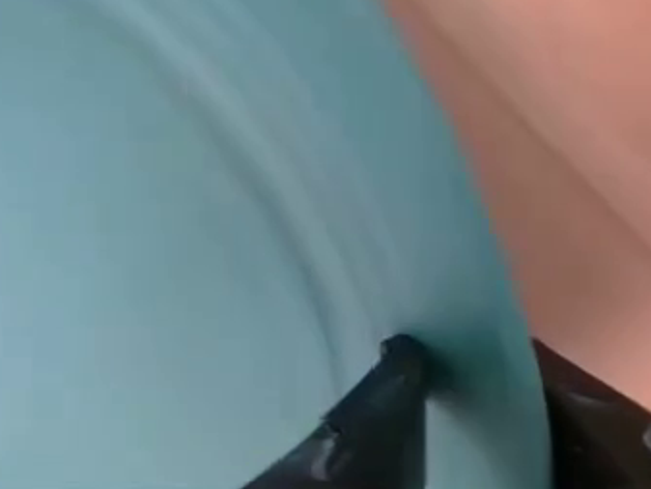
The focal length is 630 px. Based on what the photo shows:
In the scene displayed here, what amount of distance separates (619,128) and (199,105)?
2.86 inches

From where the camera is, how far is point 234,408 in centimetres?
13.7

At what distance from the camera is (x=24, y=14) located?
0.405 ft

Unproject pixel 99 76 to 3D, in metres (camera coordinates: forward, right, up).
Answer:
(0.123, -0.041, 0.031)

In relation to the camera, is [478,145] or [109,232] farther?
[109,232]

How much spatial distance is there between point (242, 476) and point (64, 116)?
8.3cm

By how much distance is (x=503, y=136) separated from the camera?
0.095 metres

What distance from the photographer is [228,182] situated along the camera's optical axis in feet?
0.400

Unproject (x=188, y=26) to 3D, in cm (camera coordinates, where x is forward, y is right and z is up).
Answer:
(11.3, -2.3, 3.7)

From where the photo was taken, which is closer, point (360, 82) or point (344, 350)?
point (360, 82)

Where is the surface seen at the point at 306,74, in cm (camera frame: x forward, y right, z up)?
(10.8, -0.3, 2.8)

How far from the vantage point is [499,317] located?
0.337 feet

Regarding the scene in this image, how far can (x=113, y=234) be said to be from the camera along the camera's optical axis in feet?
0.437

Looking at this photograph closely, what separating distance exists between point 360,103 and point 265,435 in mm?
74

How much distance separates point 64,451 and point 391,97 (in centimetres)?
11.5

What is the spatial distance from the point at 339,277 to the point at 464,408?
0.034 m

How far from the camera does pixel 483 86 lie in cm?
9.3

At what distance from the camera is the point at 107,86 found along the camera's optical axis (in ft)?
0.404

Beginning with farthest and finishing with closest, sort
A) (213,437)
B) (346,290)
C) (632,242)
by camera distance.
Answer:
(213,437) → (346,290) → (632,242)

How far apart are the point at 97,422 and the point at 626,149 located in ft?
0.415

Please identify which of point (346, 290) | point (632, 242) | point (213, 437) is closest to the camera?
point (632, 242)

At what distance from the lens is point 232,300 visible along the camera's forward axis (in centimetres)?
13.0

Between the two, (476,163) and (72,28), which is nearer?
(476,163)
